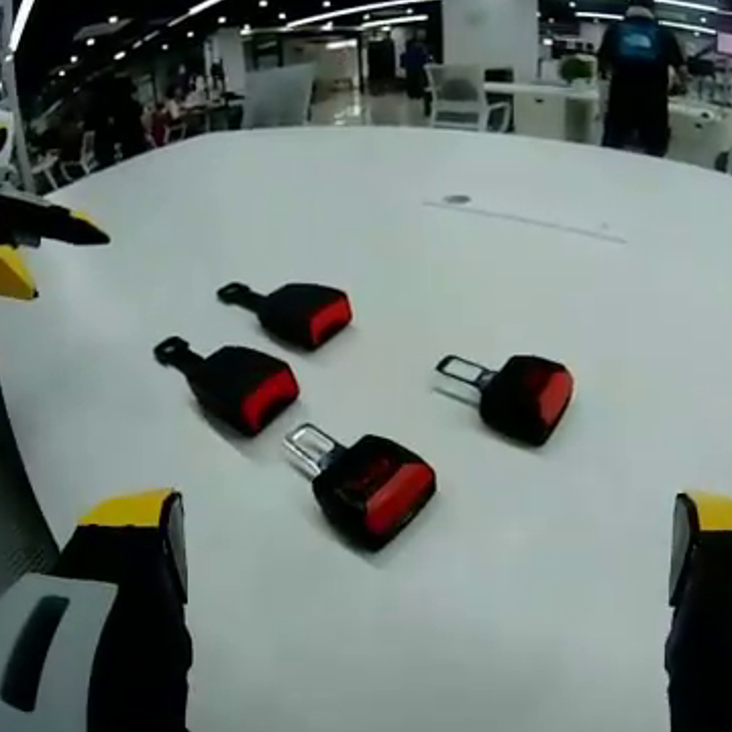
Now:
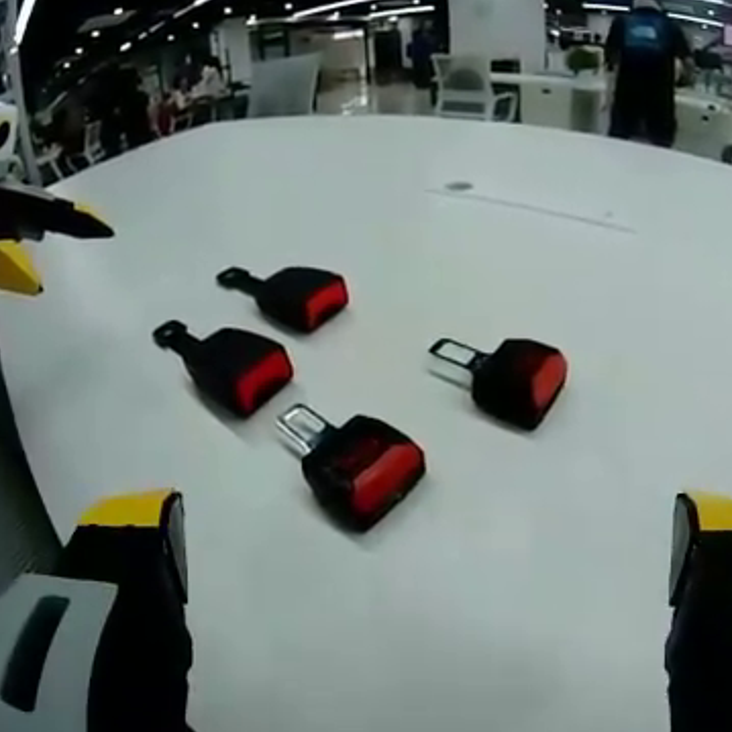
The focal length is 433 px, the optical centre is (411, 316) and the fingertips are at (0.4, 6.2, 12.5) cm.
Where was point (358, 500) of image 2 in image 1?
[371, 521]
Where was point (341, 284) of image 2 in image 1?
[344, 301]
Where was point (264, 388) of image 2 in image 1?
[269, 407]
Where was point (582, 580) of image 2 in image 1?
[591, 593]
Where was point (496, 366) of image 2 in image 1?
[503, 383]
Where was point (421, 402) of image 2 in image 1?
[428, 420]
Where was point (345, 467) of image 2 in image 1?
[357, 489]
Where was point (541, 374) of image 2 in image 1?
[548, 391]
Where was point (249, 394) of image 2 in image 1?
[255, 413]
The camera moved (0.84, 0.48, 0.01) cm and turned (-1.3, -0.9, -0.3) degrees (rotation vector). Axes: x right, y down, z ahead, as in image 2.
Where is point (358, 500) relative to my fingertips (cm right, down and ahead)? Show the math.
Match in image 1: (371, 521)
Lens distortion: large, but it has little effect on this depth
Without the rotation = (371, 521) rotated by (1.3, 0.9, 0.3) degrees = (377, 509)
Shift in x = 377 - 358 = 19 px
Pixels from centre = 377 - 411 = -34 px
Depth = (focal length * move right - pixels from centre * move ahead) / shift = (433 * 0.84 - (-34) * 0.01) / 19 = (363.72 - (-0.34)) / 19 = 364.06 / 19 = 19.2 cm
Right of the camera ≈ -2.5 cm
Down from the camera ≈ 8.8 cm
Offset = (right, down, depth) - fingertips = (-2.5, 8.8, 19.2) - (0.4, 6.2, 12.5) = (-2.9, 2.6, 6.7) cm
Is that point where the fingertips would close? no
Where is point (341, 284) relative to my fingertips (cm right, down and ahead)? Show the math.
Match in image 1: (344, 301)
Lens distortion: small
Without the rotation = (344, 301) rotated by (1.3, 0.9, 0.3) degrees = (351, 291)
Shift in x = 351 - 341 = 10 px
Pixels from centre = 351 - 411 = -60 px
Depth = (focal length * move right - pixels from centre * move ahead) / shift = (433 * 0.84 - (-60) * 0.01) / 10 = (363.72 - (-0.6)) / 10 = 364.32 / 10 = 36.4 cm
Right of the camera = (x - centre x) * depth / focal length = (341 - 411) * 36.4 / 433 = -5.9 cm
Down from the camera = (y - centre y) * depth / focal length = (284 - 316) * 36.4 / 433 = -2.7 cm
Offset = (right, down, depth) - fingertips = (-5.9, -2.7, 36.4) - (0.4, 6.2, 12.5) = (-6.3, -8.9, 23.9) cm
Is that point where the fingertips would close? no
